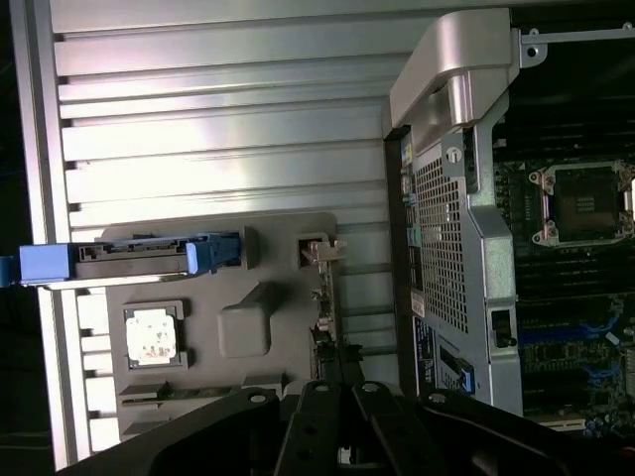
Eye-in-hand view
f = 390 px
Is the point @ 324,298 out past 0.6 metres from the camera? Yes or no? no
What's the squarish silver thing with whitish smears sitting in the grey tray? A CPU
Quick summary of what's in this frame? A gripper is over a ridged metal surface with a grey tray of computer parts on the left and an open computer chassis on the right.
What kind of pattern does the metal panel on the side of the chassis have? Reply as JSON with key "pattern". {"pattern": "grid of small perforations"}
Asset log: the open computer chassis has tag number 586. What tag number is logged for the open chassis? The open chassis is logged with tag number 586.
